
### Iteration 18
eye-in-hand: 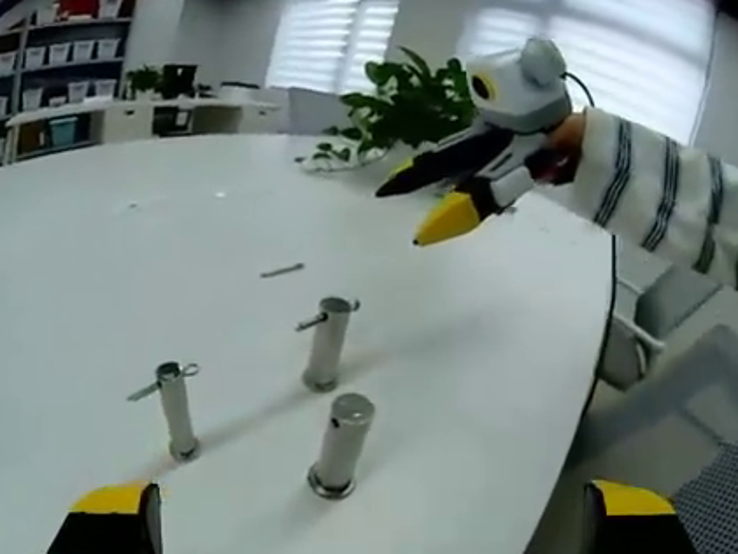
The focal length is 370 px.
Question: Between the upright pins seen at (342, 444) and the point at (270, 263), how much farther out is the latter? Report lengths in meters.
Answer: 0.23


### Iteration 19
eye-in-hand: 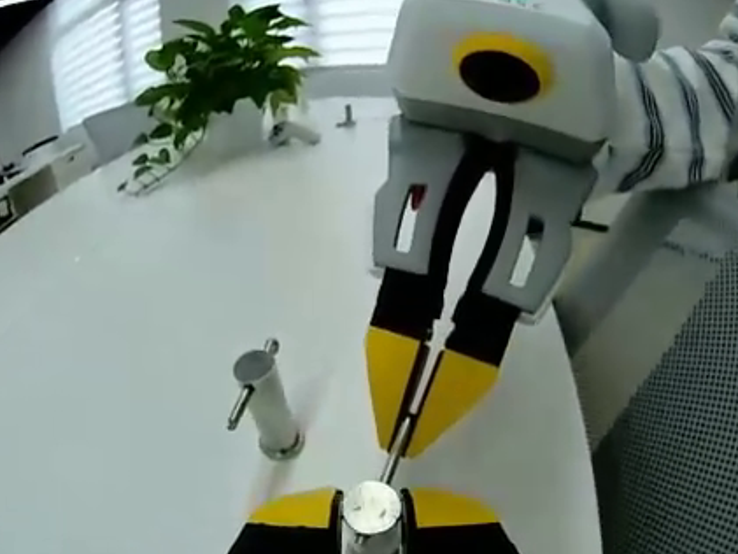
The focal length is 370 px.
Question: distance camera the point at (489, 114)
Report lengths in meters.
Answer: 0.11

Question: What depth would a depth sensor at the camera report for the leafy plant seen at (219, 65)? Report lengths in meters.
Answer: 0.61

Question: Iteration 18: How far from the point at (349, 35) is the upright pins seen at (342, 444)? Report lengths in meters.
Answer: 3.72

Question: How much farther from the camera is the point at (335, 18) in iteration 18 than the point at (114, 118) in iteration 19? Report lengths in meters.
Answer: 2.03

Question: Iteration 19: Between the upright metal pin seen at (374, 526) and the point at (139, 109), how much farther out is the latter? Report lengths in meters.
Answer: 1.04

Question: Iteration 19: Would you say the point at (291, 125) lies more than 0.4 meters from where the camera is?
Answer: yes

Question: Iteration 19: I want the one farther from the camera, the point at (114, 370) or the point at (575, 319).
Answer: point at (575, 319)

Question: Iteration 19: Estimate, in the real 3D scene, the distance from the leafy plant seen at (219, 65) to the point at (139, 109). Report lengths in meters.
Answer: 0.82

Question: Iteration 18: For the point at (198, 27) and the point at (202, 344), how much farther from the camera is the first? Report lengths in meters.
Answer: 3.82

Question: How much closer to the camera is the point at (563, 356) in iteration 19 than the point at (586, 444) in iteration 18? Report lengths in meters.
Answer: 0.04

